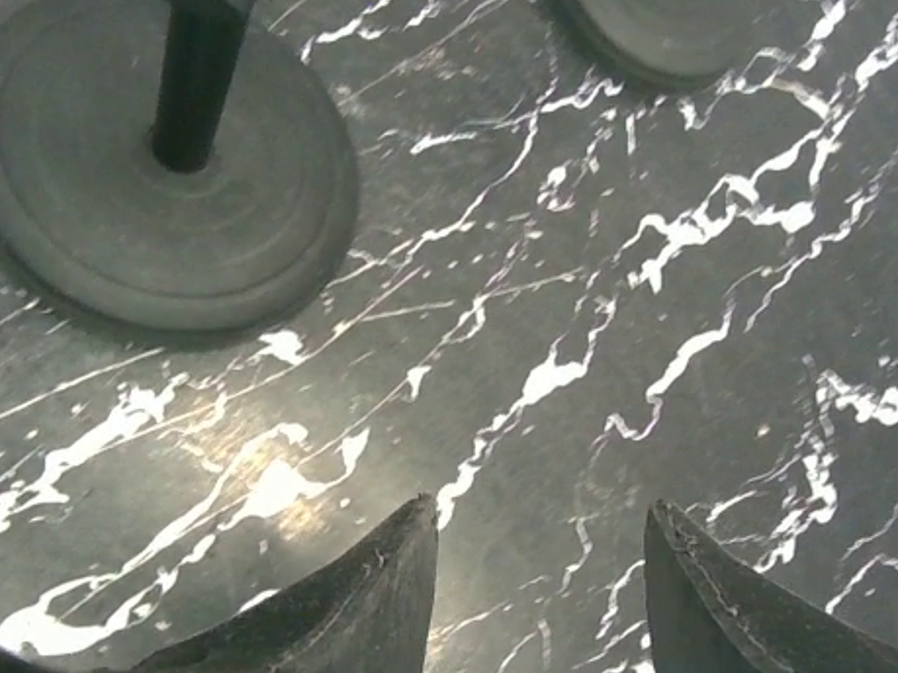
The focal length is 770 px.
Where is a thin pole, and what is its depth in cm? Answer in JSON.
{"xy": [200, 57], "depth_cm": 18.1}
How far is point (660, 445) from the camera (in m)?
0.320
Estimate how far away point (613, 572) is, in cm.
30.3
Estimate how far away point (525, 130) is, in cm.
31.1
